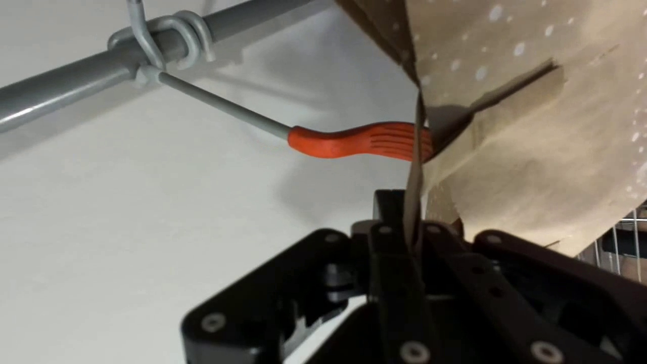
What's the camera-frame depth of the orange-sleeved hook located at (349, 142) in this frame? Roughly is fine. 25 cm.
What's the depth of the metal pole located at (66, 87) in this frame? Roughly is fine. 30 cm.
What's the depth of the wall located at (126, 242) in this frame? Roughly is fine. 46 cm.
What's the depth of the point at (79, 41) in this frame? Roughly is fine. 45 cm.
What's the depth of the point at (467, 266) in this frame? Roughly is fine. 10 cm.
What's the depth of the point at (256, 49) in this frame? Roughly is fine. 62 cm.
